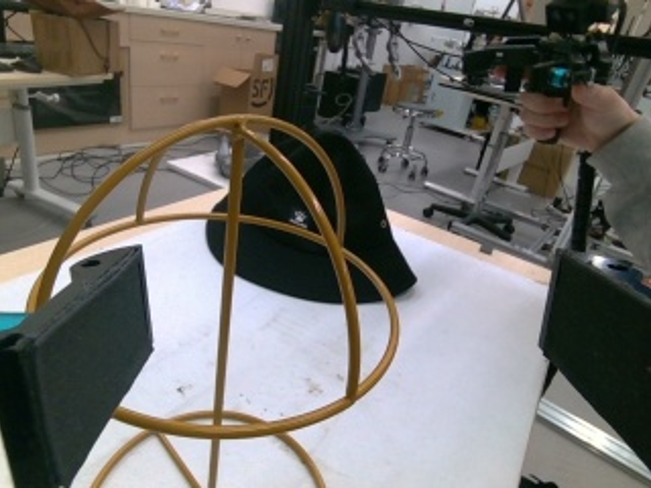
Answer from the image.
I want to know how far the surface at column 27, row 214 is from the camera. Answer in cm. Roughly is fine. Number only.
184

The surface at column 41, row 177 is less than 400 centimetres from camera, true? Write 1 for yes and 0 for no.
1

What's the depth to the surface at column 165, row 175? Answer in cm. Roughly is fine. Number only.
255

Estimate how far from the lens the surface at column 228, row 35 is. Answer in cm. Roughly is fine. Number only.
323

